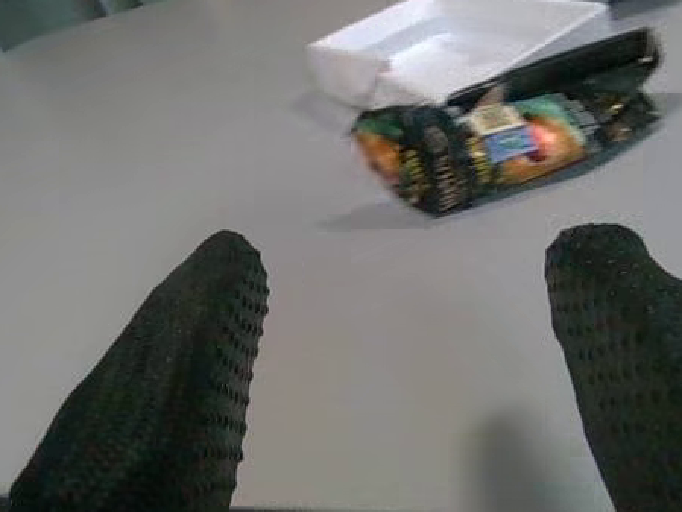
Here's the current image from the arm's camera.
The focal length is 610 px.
**Toward which side of the frame must the box seen at (x=444, y=40) be moved to get to the dark snack wrapper? Say left or right.**
right

**Would the dark snack wrapper be narrow enough for fingers opened to 2.1 cm? Reply YES or NO.**
NO

**To get to the box seen at (x=444, y=40), which way along the depth axis does the dark snack wrapper move, closer to the camera or farther from it?**
farther

